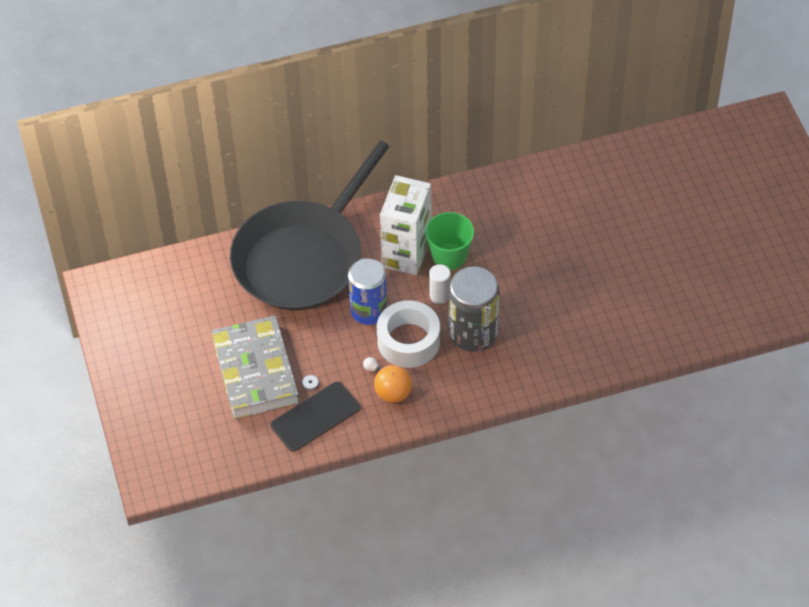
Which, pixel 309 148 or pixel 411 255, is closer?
pixel 411 255

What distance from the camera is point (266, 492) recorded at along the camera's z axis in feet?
14.291

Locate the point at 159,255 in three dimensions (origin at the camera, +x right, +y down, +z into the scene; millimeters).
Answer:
(-451, -88, 3944)

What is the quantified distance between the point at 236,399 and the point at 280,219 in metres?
0.405

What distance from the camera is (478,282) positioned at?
371.6 cm

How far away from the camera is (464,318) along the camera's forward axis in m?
3.725

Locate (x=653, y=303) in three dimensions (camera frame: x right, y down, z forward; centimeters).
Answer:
(45.1, 0.1, 386.6)

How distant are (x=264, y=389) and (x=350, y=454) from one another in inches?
7.55

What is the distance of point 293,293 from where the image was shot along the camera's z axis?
3.886 metres

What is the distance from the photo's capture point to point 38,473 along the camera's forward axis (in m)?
4.388

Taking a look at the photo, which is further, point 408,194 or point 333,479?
point 333,479

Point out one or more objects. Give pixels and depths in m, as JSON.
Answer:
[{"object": "pan", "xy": [299, 248], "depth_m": 3.943}]

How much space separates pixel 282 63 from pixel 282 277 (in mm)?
440

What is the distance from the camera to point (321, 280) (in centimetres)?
390.1

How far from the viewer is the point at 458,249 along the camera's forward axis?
384.5 cm

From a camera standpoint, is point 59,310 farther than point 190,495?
Yes

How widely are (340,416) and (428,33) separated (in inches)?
32.71

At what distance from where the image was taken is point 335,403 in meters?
3.747
